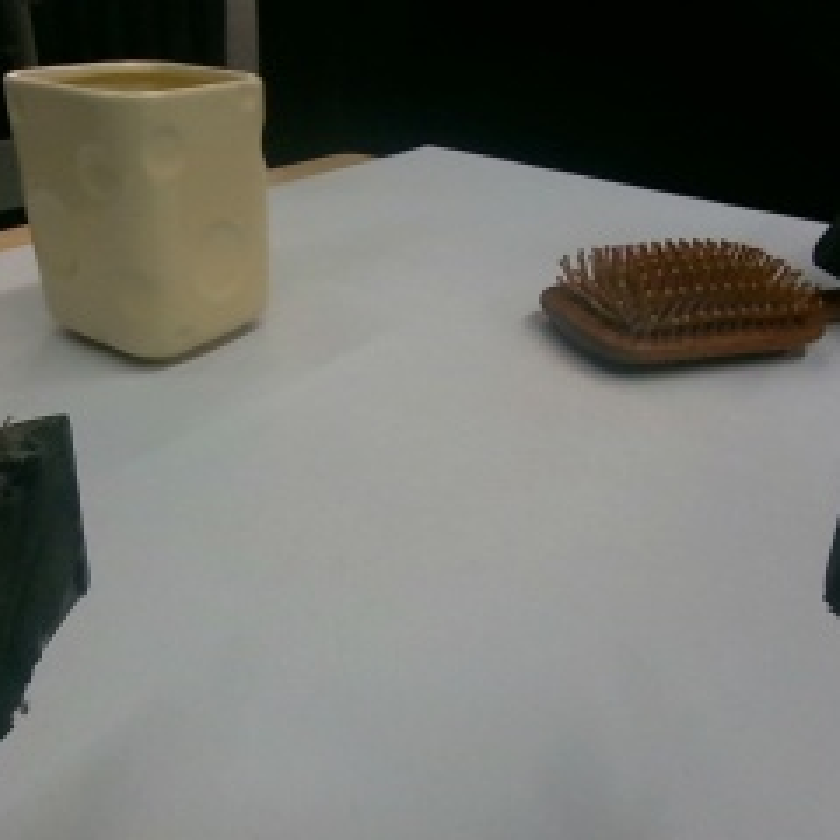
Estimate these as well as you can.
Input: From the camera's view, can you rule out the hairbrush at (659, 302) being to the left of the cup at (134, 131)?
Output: yes
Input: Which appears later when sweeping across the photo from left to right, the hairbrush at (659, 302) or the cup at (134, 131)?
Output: the hairbrush
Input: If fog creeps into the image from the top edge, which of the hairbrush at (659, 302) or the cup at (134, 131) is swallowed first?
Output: the cup
